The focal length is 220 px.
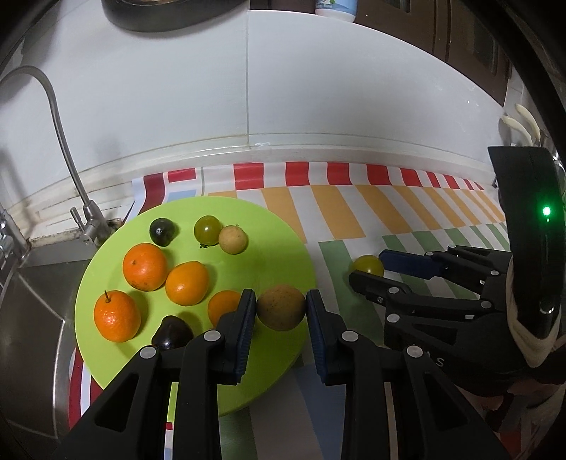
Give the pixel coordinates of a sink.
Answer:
[32,318]

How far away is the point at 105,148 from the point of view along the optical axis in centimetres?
22.6

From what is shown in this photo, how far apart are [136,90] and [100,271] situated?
0.753 ft

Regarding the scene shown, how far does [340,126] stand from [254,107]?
0.131 metres

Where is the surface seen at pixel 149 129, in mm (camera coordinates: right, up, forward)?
(-182, 154, 233)

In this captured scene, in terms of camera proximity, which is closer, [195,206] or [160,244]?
[160,244]

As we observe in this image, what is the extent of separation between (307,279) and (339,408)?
100 mm

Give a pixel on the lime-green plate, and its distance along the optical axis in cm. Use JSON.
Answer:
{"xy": [279, 234], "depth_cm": 19.7}

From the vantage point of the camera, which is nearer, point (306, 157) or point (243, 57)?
point (243, 57)

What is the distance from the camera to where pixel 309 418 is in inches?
4.08

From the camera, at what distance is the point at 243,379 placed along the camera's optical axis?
11.1cm

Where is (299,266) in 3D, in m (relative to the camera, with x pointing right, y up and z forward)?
(0.015, -0.021, 0.172)

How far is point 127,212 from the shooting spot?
0.249m

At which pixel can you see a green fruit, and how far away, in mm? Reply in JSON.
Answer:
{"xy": [207, 230], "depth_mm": 187}

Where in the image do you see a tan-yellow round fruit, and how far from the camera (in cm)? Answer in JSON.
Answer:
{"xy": [280, 307], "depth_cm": 11.0}

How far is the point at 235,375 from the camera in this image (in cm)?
6.3

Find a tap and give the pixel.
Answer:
(64, 149)

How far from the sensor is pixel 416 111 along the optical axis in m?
0.273

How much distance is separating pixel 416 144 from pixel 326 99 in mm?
204

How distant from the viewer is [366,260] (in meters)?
0.173

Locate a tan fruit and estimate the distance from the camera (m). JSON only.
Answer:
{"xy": [232, 240], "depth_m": 0.181}

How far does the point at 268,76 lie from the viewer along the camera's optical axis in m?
0.219
